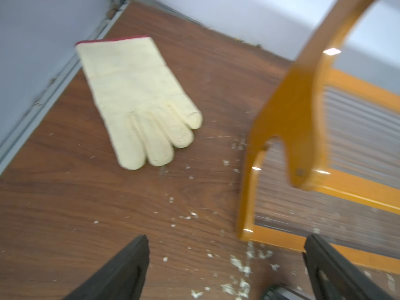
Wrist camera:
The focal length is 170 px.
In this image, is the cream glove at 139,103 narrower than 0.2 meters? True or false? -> true
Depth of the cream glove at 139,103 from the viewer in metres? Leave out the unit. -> 0.275
